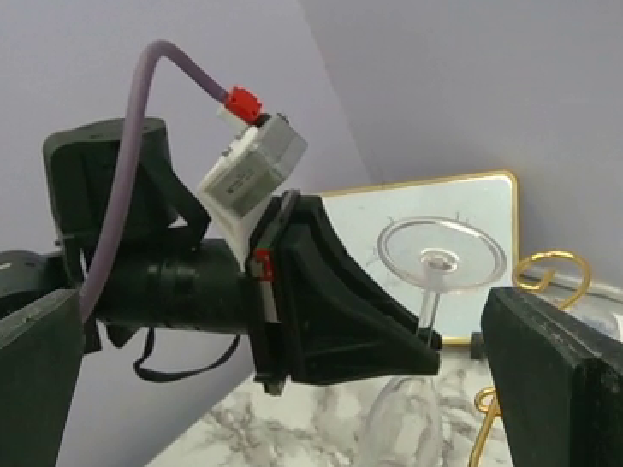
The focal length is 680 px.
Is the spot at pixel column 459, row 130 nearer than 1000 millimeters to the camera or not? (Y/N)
Y
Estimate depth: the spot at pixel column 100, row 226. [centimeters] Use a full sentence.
The camera sees the spot at pixel column 100, row 226 at a depth of 37.7 centimeters.
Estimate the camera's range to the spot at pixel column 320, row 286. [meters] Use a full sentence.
Looking through the camera, the spot at pixel column 320, row 286 is about 0.364 meters away.
